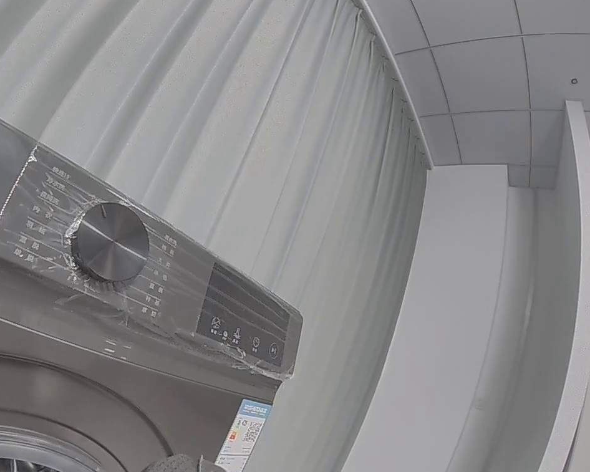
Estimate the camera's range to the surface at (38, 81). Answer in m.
0.565 m
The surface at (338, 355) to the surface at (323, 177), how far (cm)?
96.4 cm
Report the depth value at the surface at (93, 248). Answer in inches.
7.5 in
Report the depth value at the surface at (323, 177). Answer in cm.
155.4 cm
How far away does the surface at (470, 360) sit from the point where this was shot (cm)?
226.1 cm
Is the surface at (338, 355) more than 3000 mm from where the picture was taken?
no
